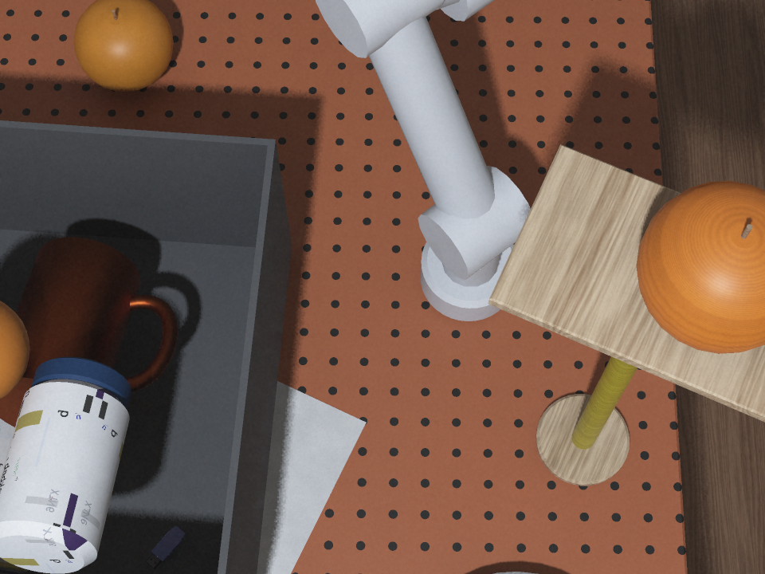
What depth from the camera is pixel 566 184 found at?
2.257ft

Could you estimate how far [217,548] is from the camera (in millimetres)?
929

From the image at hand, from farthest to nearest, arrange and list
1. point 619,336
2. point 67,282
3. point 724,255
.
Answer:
point 67,282
point 619,336
point 724,255

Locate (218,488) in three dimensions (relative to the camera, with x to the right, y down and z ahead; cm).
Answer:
(-11.2, 13.7, 94.3)

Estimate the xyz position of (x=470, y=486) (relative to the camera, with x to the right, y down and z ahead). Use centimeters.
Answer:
(6.0, 13.7, 94.7)

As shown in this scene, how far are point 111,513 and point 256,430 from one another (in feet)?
0.470

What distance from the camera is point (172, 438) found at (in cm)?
95.6

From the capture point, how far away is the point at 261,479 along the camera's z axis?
0.915 meters

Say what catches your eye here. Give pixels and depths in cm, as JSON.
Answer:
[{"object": "plug", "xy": [166, 547], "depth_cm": 92.3}, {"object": "mug", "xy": [84, 312], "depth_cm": 88.0}]

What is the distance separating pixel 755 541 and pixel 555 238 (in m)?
1.068

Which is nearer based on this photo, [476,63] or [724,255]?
[724,255]

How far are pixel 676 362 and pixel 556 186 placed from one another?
10.6 centimetres

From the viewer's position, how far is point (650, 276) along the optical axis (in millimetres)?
619

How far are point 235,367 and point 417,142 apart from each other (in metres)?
0.230

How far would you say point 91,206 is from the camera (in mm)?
960

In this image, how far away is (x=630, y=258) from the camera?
67.4 cm

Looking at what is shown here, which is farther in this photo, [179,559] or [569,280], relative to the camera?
[179,559]

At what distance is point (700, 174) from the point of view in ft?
5.911
